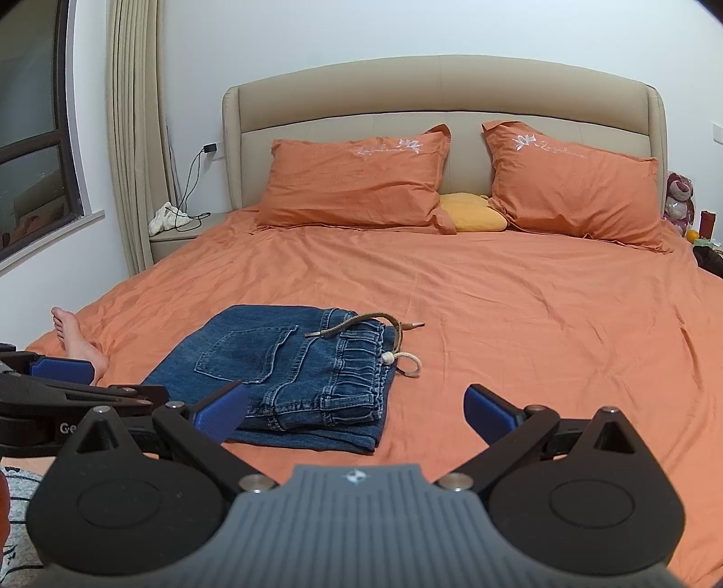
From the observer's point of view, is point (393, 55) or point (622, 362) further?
point (393, 55)

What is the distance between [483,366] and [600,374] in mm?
176

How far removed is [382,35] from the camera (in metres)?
1.081

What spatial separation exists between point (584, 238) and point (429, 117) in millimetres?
736

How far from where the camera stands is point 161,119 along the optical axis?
1.449 metres

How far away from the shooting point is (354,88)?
1.163 meters

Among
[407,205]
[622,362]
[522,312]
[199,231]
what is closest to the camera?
[622,362]

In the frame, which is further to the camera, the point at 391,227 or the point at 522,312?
the point at 391,227

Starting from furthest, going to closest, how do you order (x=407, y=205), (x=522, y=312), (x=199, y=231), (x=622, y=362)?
(x=199, y=231) → (x=407, y=205) → (x=522, y=312) → (x=622, y=362)

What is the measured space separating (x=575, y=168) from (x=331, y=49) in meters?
1.116

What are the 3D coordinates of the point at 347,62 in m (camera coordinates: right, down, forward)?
(-0.040, -1.021, 1.140)

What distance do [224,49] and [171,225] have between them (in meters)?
0.996

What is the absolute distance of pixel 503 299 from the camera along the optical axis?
58.7 centimetres

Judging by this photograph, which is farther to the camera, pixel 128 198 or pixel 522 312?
pixel 128 198

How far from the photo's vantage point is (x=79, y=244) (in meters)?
1.152

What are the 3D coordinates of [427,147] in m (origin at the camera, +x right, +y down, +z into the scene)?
(0.248, -0.543, 1.047)

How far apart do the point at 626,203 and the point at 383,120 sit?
974mm

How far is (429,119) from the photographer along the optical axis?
1.133 meters

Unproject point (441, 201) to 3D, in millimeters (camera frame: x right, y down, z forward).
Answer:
(292, -351, 1083)

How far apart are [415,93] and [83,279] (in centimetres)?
169.0

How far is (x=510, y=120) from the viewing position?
105.3cm

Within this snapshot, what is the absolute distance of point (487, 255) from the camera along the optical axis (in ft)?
2.556

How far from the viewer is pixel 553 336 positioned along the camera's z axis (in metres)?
0.456
